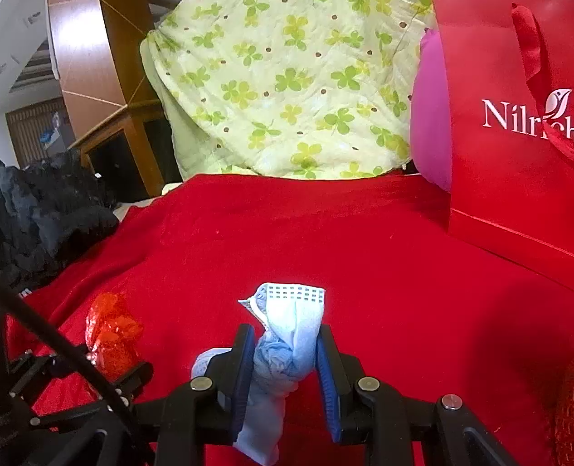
Hey, which is nearer the camera, the spot at (158, 153) or the spot at (332, 133)?
Looks like the spot at (332, 133).
How far does the camera sit from the spot at (476, 111)?
Close to 0.249 metres.
Tell me the distance from the camera to the spot at (239, 313).
Roughly 0.339 metres.
Between the spot at (143, 341) and the spot at (258, 173), how far is it?
I'd say 0.654 metres.
Order the spot at (224, 159) and the spot at (258, 173) by distance to the camera: which is closest?
The spot at (258, 173), by the look of it.
Can you tell how far the spot at (143, 341) is from the camera?
0.331 metres or so.
Checking: how far is the spot at (239, 313) from the spot at (476, 111)?
Just about 0.388 metres.
Please compute the straight-line distance between the spot at (332, 133) and the spot at (158, 153).
Around 0.685 metres, point to point.
